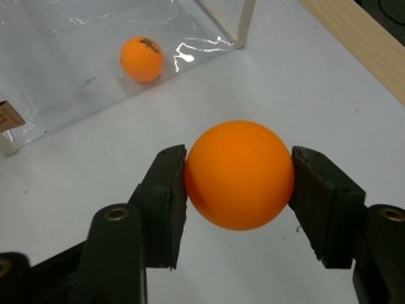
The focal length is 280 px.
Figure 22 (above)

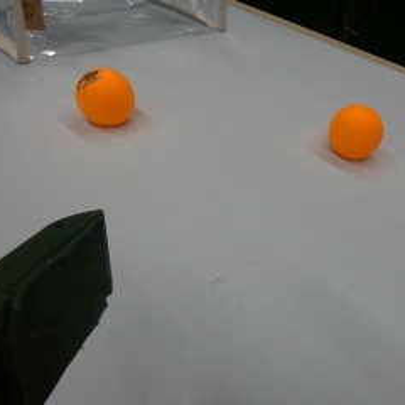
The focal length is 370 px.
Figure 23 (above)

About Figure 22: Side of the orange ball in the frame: left.
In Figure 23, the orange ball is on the left.
